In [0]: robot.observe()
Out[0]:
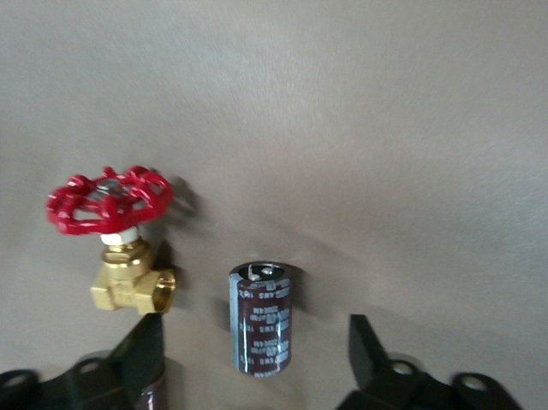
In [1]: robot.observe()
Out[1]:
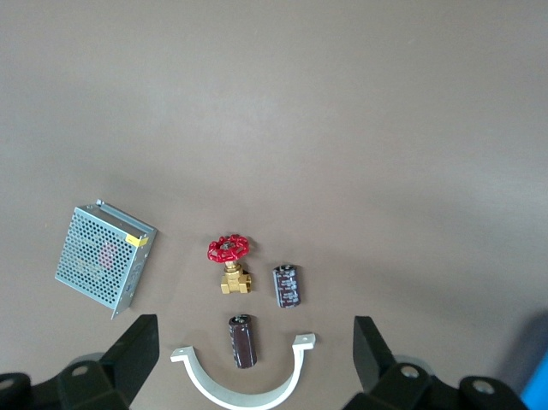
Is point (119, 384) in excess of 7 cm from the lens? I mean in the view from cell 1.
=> Yes.
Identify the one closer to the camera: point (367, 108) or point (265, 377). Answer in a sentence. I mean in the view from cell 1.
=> Point (367, 108) is nearer.
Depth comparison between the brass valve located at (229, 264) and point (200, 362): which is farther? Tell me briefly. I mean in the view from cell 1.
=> Looks like point (200, 362).
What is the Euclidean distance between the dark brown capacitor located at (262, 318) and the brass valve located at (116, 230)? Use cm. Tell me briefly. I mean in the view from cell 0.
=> ~7.2 cm
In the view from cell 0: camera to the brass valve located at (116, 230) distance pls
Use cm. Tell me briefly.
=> Depth: 13.2 cm.
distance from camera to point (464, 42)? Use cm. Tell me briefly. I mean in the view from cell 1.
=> 35.2 cm.
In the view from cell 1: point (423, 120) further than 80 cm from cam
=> No.
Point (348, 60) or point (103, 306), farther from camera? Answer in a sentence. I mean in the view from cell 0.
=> Point (103, 306) is more distant.
